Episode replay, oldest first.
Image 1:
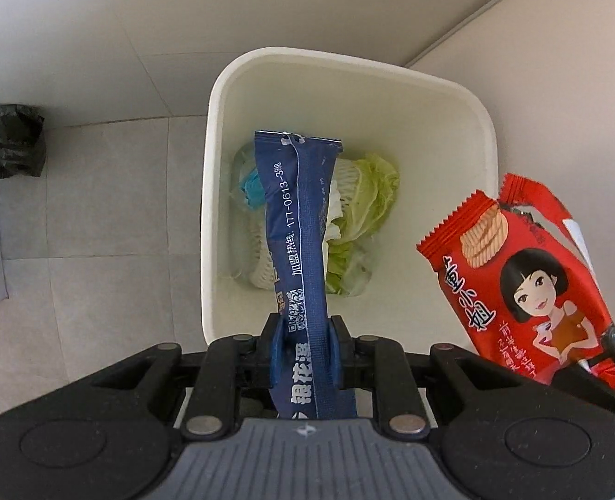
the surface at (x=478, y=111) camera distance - 9 inches.
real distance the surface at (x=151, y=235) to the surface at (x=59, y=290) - 12 inches.
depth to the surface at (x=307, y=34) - 13 inches.
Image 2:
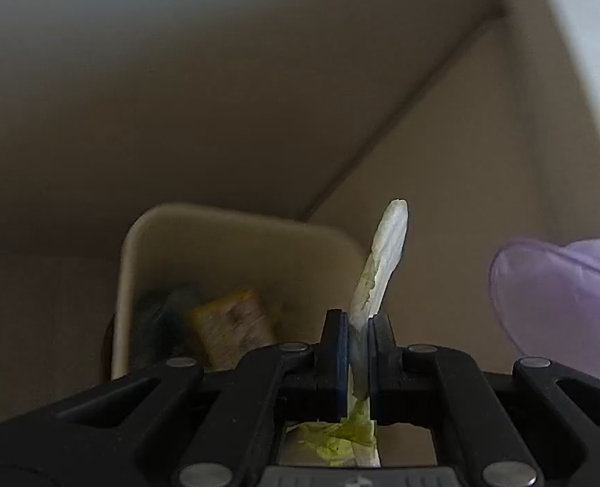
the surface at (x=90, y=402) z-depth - 3 inches.
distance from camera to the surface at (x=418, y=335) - 16 inches.
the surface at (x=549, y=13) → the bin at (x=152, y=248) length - 15 inches.
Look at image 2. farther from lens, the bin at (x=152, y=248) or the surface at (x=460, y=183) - The bin at (x=152, y=248).
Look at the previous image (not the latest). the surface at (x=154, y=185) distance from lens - 27 inches.
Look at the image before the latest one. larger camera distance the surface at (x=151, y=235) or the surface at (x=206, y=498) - The surface at (x=151, y=235).
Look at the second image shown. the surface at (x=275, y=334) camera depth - 22 inches.
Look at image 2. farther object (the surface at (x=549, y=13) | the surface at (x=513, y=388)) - The surface at (x=549, y=13).
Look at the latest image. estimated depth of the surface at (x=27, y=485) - 2 inches.
